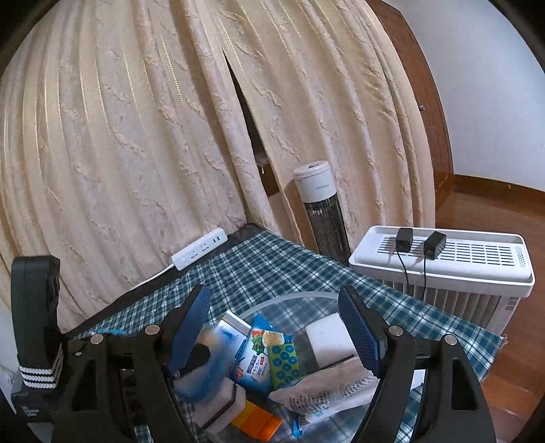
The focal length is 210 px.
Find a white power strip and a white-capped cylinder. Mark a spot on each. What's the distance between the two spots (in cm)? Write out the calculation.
White power strip: pixel (201, 246), depth: about 61.3 cm
White-capped cylinder: pixel (315, 182), depth: about 58.8 cm
Difference across the image: about 38.9 cm
Depth difference = 61.3 - 58.8 = 2.5 cm
Straight-line distance = sqrt(difference across the image^2 + depth difference^2) = sqrt(38.9^2 + 2.5^2) = 39.0 cm
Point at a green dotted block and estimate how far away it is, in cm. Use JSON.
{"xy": [282, 360], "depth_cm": 19.5}
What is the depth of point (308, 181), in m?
0.59
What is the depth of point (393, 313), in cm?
21.6
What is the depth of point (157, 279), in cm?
56.8
